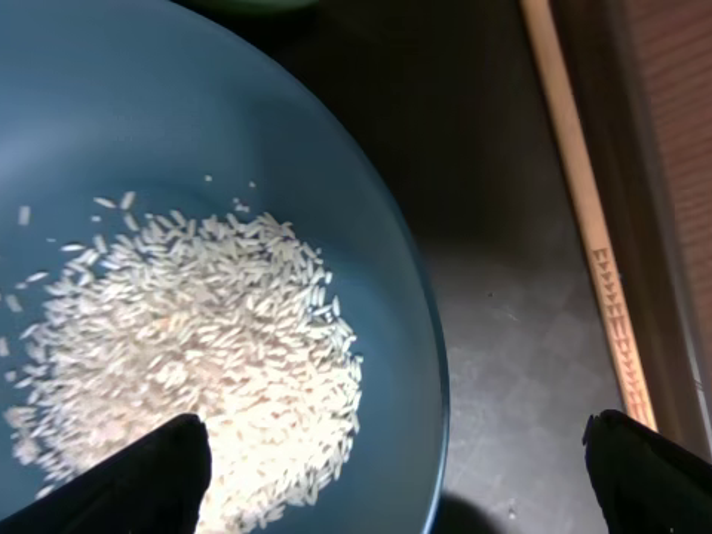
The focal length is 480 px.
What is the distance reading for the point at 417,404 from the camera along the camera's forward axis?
131mm

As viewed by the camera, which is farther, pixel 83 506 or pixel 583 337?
pixel 583 337

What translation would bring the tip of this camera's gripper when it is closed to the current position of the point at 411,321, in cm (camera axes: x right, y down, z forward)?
(0.9, -1.9, 3.4)

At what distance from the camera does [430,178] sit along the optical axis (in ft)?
0.503

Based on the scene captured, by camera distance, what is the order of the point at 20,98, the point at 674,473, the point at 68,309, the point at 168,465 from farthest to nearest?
the point at 68,309, the point at 20,98, the point at 168,465, the point at 674,473

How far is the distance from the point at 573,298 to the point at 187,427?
0.119 meters

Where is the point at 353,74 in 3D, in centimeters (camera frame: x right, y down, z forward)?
(0.0, -6.1, 15.3)

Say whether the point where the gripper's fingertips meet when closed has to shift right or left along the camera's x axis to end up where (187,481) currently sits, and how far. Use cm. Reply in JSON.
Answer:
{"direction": "left", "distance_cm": 4.0}

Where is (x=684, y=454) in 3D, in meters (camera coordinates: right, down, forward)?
(0.049, 0.028, 0.067)

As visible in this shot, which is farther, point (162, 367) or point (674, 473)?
point (162, 367)

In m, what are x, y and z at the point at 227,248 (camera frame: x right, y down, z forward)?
(-0.040, -0.006, 0.157)

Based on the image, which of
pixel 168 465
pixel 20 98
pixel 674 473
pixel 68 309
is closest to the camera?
pixel 674 473

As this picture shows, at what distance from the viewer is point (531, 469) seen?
15.9 cm

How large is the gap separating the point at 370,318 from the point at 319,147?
0.180 ft

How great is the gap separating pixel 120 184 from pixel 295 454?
10.3cm

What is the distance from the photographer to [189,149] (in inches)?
6.00

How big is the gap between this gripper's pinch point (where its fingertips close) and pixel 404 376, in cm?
4.4

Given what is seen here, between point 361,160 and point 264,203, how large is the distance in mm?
52

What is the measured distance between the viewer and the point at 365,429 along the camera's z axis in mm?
152

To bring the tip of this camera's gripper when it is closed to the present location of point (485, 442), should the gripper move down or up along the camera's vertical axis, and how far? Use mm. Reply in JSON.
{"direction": "down", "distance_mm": 26}

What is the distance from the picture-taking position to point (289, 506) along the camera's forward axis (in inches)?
6.31

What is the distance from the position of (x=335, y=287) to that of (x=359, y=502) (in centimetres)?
6.6

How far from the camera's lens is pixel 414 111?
0.152m

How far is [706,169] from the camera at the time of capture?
0.480 feet

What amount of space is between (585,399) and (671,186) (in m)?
0.075

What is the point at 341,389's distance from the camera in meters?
0.155

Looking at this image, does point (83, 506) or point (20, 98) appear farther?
point (20, 98)
